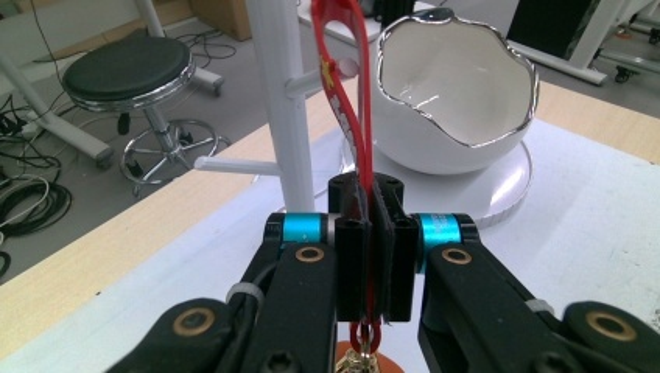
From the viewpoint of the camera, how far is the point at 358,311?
8.5cm

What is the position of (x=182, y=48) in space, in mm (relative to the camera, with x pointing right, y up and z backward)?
(-400, 374, -913)

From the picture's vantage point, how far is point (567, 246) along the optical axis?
0.818 feet

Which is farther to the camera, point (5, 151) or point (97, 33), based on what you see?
point (97, 33)

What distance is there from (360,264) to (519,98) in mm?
241

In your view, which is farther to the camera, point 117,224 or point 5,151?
point 5,151

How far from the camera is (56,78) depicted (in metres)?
1.51

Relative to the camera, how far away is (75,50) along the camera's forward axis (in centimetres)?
140.4

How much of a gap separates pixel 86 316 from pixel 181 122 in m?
1.09

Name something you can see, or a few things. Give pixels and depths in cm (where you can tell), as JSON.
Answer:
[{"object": "red strap", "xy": [347, 104]}, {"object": "charm", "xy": [361, 362]}, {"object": "side peg", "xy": [235, 165], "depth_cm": 17.0}]

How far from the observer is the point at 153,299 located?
0.23m

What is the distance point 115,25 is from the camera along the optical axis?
1466mm

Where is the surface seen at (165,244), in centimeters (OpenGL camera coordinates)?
(-13.5, -4.8, -27.5)

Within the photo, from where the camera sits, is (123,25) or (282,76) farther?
(123,25)

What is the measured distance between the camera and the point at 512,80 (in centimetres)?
26.6

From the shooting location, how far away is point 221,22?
1979mm

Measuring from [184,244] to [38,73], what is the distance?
1828mm

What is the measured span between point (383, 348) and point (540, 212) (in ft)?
0.56
